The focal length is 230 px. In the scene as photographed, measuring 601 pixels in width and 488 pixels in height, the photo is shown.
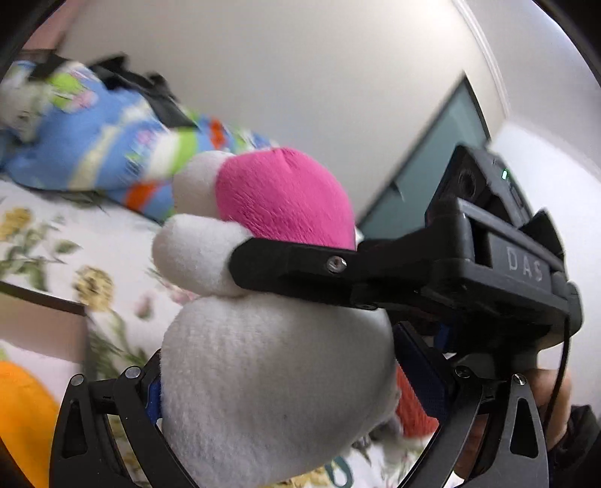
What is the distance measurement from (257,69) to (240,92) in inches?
5.26

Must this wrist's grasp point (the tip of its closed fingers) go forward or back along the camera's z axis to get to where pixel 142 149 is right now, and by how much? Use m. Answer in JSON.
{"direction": "forward", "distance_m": 0.225}

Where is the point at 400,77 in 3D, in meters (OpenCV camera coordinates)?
(0.583, -1.015, 0.936)

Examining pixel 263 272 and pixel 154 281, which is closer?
pixel 263 272

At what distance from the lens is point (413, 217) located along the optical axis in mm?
1680

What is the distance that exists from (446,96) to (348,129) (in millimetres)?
843

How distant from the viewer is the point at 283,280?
80 mm

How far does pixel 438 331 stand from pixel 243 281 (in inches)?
4.47

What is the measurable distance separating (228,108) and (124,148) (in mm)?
686

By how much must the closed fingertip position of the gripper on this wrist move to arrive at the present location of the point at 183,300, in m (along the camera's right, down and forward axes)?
(-0.196, 0.042, 0.224)

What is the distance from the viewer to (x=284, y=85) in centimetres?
85.2

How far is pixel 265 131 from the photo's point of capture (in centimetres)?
98.2

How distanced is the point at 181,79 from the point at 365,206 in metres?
1.298

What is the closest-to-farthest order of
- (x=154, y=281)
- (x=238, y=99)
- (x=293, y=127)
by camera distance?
(x=154, y=281), (x=238, y=99), (x=293, y=127)

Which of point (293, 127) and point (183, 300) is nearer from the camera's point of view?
point (183, 300)

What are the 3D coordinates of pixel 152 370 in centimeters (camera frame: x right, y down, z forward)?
(-5.4, 4.2, 6.5)

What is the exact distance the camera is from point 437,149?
4.352 ft

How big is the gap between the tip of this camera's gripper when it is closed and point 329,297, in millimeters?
57

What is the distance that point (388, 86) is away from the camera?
3.162 ft

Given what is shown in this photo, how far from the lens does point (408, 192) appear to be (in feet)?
4.905

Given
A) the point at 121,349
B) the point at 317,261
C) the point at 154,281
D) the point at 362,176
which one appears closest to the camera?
the point at 317,261

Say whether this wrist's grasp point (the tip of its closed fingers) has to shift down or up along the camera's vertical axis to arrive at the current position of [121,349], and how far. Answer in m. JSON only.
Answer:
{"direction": "down", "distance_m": 0.090}

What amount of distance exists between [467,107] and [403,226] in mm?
1153

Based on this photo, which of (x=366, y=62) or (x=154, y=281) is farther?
(x=366, y=62)

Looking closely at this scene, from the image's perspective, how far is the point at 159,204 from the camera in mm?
420

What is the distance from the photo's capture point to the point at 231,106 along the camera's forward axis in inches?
33.36

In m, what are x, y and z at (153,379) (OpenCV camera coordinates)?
(-0.051, 0.043, 0.061)
